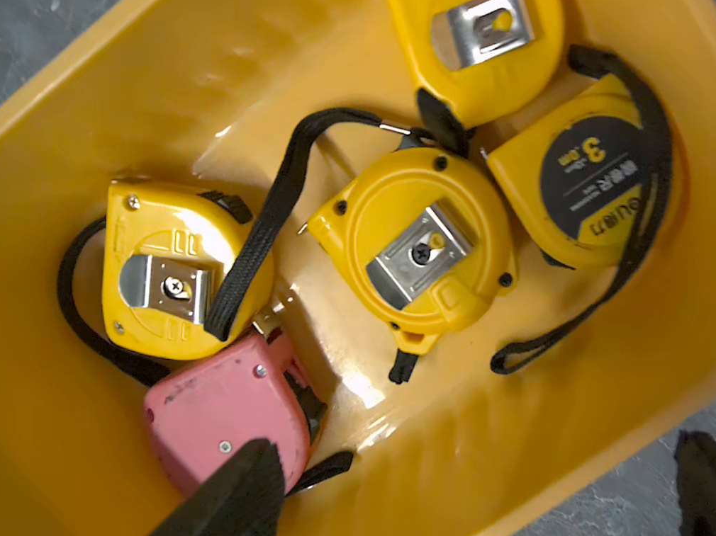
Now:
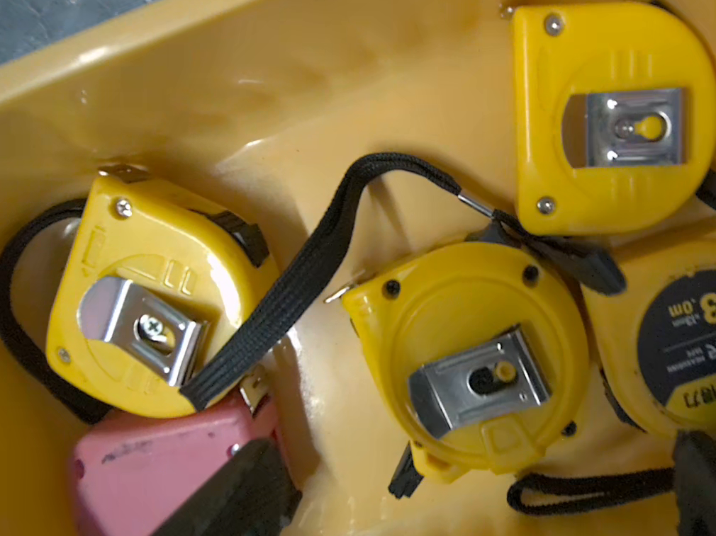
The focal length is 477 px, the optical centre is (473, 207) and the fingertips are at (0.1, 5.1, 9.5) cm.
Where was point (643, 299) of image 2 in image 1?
[536, 158]
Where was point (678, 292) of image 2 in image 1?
[562, 145]
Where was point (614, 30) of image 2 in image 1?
out of view
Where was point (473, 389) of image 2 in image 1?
[417, 262]
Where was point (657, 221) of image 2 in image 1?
[536, 95]
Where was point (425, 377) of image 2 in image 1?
[379, 265]
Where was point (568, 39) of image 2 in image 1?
out of view
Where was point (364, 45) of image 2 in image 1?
[277, 31]
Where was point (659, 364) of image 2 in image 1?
[563, 207]
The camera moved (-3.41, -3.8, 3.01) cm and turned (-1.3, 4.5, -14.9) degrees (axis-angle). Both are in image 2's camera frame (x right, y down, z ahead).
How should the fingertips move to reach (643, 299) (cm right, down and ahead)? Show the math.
Same point in image 1: (536, 158)
Lens distortion: small
With the camera's turn undone = (536, 158) rotated by (1.3, -4.5, 14.9) degrees = (510, 161)
Parallax in y = 161 - 299 = -138 px
Pixels from centre = 161 - 207 = -46 px
Depth = (focal length * move down - pixels from centre * move ahead) / parallax = (477 * (-3.8) - (-46) * 3.01) / (-138) = (-1812.6 - (-138.46)) / (-138) = -1674.14 / (-138) = 12.1 cm
Right of the camera = (x - centre x) * depth / focal length = (643 - 473) * 12.1 / 477 = 4.3 cm
Down from the camera = (y - centre y) * depth / focal length = (299 - 207) * 12.1 / 477 = 2.3 cm
Offset = (right, down, depth) - fingertips = (4.3, 2.3, 12.1) - (0.1, 5.1, 9.5) = (4.2, -2.8, 2.6) cm
Between the fingers? no
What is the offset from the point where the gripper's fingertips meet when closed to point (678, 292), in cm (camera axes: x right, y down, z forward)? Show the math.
Same point in image 1: (562, 145)
Lens distortion: small
With the camera's turn undone = (562, 145) rotated by (1.3, -4.5, 14.9) degrees = (538, 155)
Parallax in x = 538 - 678 = -140 px
Pixels from centre = 538 - 473 = 65 px
Depth = (focal length * move right - pixels from centre * move ahead) / parallax = (477 * (-3.41) - 65 * 3.01) / (-140) = (-1626.57 - 195.65) / (-140) = -1822.22 / (-140) = 13.0 cm
Right of the camera = (x - centre x) * depth / focal length = (678 - 473) * 13.0 / 477 = 5.6 cm
Down from the camera = (y - centre y) * depth / focal length = (292 - 207) * 13.0 / 477 = 2.3 cm
Offset = (right, down, depth) - fingertips = (5.6, 2.3, 13.0) - (0.1, 5.1, 9.5) = (5.5, -2.8, 3.5) cm
Between the fingers? no
